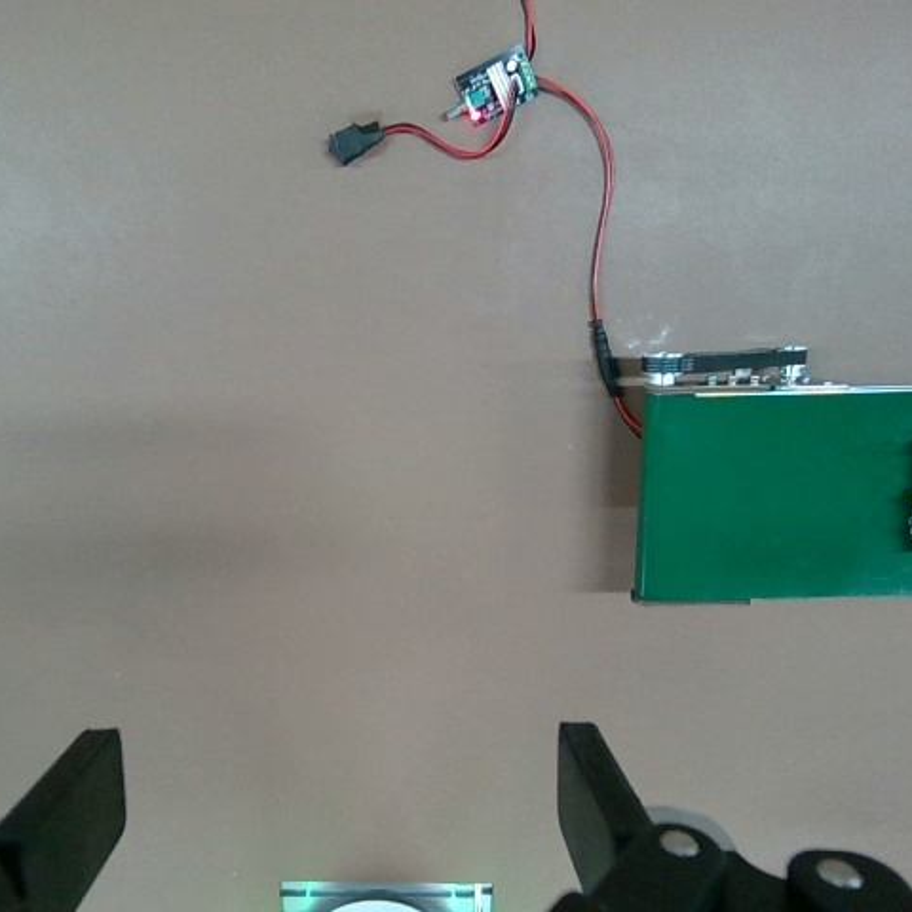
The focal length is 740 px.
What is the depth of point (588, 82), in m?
0.510
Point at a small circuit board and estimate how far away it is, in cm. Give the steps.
Location: (502, 76)
Endpoints: (451, 109), (532, 68)
Span in pixels = √((532 − 451)² + (109 − 68)²) = 91 px
True span ≈ 6.1 cm
Depth = focal length × true span ÷ span in pixels = 740 × 6.1 ÷ 91 = 49.6 cm
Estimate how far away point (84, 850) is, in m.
0.131
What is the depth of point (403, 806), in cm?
65.4
